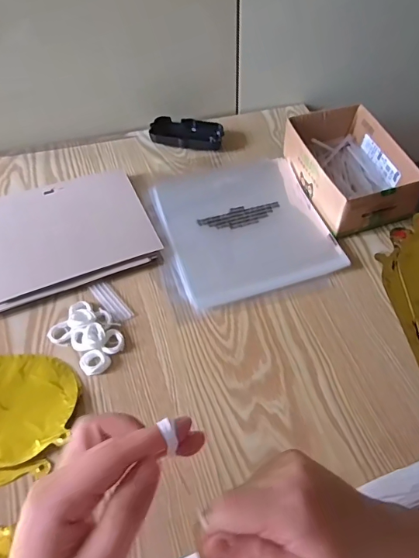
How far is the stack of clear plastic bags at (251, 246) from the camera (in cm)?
59.3
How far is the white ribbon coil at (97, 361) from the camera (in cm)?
46.0
